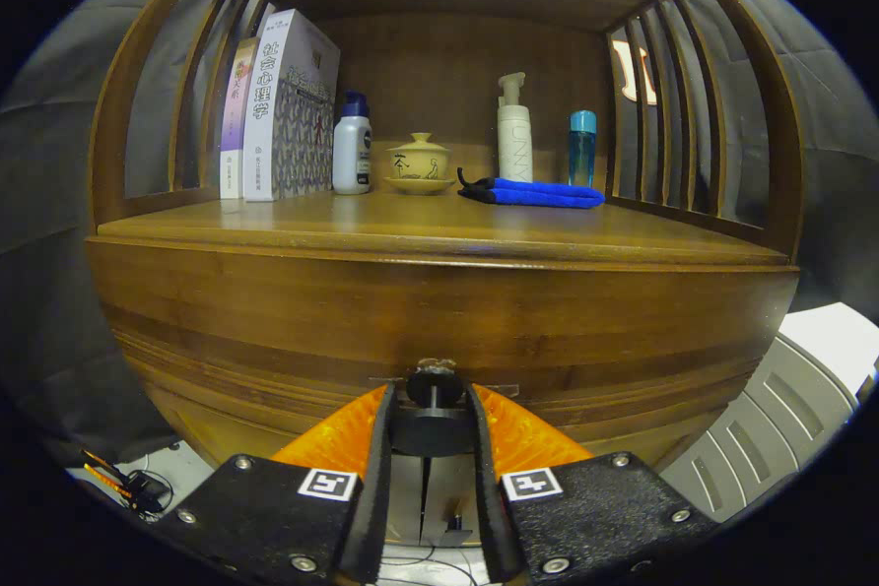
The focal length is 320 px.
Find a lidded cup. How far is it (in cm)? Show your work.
Position in the image: (418, 158)
Endpoints: (390, 163), (447, 163)
Apparent size = 447 - 390 = 57 px
Real size ≈ 6.5 cm
Depth = focal length × real size / apparent size = 320 × 6.5 / 57 = 36.5 cm
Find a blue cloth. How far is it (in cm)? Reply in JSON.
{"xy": [534, 191], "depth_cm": 30.6}
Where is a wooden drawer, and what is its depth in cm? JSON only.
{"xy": [264, 335], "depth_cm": 14.7}
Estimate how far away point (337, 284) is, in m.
0.139
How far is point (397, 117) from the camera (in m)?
0.432
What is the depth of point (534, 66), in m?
0.400
